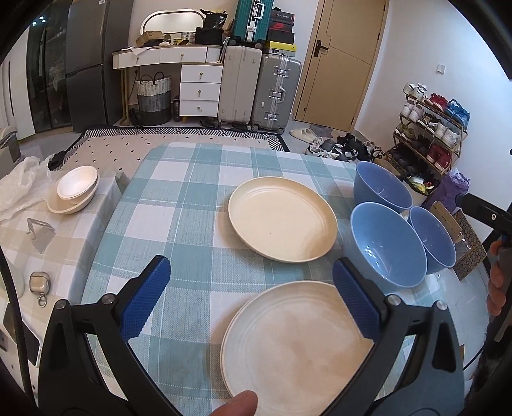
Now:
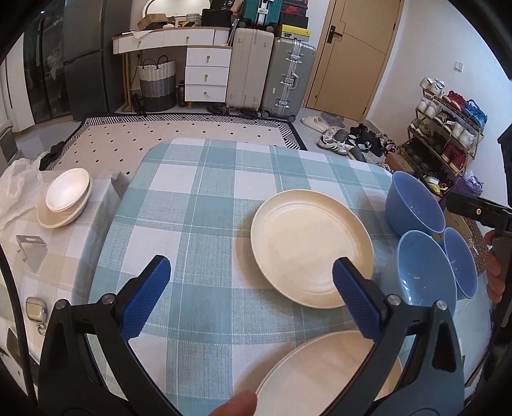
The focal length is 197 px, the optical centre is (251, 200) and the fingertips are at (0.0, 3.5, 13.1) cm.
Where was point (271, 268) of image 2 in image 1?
[246, 233]
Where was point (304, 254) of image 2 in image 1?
[275, 224]
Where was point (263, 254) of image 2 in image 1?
[240, 223]
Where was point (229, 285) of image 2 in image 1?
[211, 245]
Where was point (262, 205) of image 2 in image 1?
[238, 187]
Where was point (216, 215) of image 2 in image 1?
[203, 196]
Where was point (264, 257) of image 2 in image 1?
[241, 225]
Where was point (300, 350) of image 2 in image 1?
[268, 292]
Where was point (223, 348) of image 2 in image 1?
[203, 294]
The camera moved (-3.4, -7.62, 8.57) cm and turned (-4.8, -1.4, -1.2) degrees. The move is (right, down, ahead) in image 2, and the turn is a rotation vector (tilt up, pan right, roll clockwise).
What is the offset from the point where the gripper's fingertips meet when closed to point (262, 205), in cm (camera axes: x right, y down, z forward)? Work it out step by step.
Match in image 1: (238, 187)
Lens distortion: small
Corrected for the turn = (238, 187) rotated by (4.8, 1.4, 1.2) degrees = (243, 170)
Parallax in y = 170 - 205 = -35 px
Pixels from centre = 170 - 200 = -30 px
Depth = (focal length · move down - pixels from centre · move ahead) / parallax = (197 · (-7.62) - (-30) · 8.57) / (-35) = (-1501.14 - (-257.1)) / (-35) = -1244.04 / (-35) = 35.5 cm
Right of the camera = (x - centre x) · depth / focal length = (262 - 251) · 35.5 / 197 = 2.0 cm
Down from the camera = (y - centre y) · depth / focal length = (205 - 200) · 35.5 / 197 = 0.9 cm
Offset = (right, down, depth) - fingertips = (2.0, 0.9, 35.5) - (0.0, 3.5, 13.1) = (2.0, -2.6, 22.4) cm
Is that point where the fingertips would close? no
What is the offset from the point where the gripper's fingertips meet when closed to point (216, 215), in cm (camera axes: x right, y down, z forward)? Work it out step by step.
Match in image 1: (203, 196)
Lens distortion: small
Corrected for the turn = (203, 196) rotated by (4.8, 1.4, 1.2) degrees = (208, 179)
Parallax in y = 179 - 215 = -36 px
Pixels from centre = 179 - 200 = -21 px
Depth = (focal length · move down - pixels from centre · move ahead) / parallax = (197 · (-7.62) - (-21) · 8.57) / (-36) = (-1501.14 - (-179.97)) / (-36) = -1321.17 / (-36) = 36.7 cm
Right of the camera ≈ -6.7 cm
Down from the camera ≈ 2.8 cm
Offset = (right, down, depth) - fingertips = (-6.7, 2.8, 36.7) - (0.0, 3.5, 13.1) = (-6.7, -0.7, 23.6) cm
Is that point where the fingertips would close? no
